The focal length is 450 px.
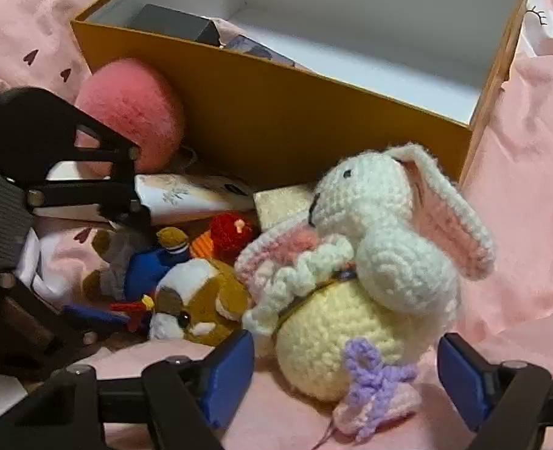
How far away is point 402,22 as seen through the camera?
1.301 feet

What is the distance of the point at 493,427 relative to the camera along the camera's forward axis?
0.210ft

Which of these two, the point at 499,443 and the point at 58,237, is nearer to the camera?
the point at 499,443

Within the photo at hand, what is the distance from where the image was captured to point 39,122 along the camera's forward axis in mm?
194

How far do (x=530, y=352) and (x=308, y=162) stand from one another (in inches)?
6.71

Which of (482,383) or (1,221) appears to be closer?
(482,383)

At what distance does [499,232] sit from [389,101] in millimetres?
136

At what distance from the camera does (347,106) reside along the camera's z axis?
0.751ft

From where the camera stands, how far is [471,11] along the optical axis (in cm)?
34.4

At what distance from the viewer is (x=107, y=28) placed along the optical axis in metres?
0.28

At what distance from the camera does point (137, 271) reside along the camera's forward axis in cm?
24.8

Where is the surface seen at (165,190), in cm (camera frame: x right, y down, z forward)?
(-7.2, -2.2, 28.8)

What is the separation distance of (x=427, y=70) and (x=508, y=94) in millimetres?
82

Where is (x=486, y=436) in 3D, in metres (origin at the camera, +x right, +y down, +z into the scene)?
(0.033, 0.034, 0.062)

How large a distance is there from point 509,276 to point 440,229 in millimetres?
125

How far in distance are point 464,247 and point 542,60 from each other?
35.9 cm

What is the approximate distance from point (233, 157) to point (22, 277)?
0.549ft

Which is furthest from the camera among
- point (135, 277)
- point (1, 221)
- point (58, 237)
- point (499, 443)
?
point (58, 237)

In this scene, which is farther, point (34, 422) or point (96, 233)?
point (96, 233)

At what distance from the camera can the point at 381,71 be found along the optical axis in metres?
0.40

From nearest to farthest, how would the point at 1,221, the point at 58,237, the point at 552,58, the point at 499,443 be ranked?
the point at 499,443 → the point at 1,221 → the point at 58,237 → the point at 552,58

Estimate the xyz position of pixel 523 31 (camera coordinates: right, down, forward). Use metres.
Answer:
(0.288, -0.237, 0.453)

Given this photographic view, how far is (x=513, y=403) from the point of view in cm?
7.2
